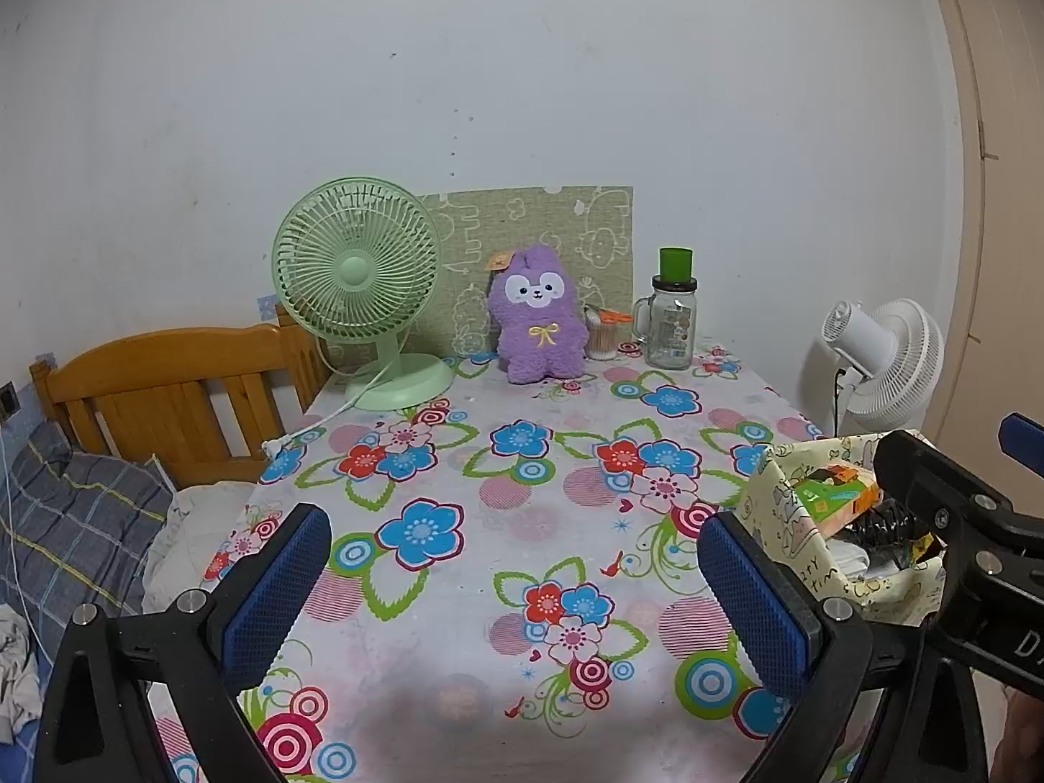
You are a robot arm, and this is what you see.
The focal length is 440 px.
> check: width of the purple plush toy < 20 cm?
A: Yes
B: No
A: Yes
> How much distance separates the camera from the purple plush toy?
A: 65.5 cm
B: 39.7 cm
A: 65.5 cm
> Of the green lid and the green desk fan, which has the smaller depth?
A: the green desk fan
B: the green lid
A: the green desk fan
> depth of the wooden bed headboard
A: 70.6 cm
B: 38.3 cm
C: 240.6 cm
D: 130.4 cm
A: 70.6 cm
